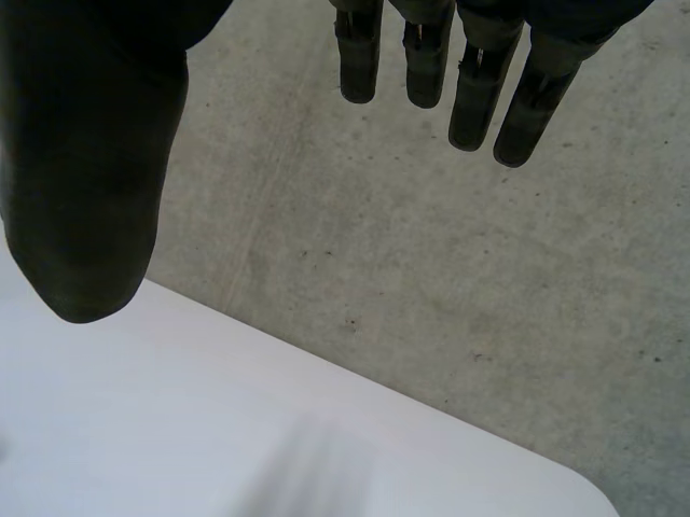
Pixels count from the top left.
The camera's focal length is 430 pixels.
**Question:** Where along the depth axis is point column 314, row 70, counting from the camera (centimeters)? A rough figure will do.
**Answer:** 65

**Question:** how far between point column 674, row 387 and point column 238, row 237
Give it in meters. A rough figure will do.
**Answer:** 0.70

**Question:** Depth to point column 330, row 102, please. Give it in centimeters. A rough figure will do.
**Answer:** 65

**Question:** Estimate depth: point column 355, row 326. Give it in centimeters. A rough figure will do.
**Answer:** 69

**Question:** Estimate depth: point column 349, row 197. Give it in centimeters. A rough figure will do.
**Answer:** 66

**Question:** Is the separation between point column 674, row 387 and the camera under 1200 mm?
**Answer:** Yep

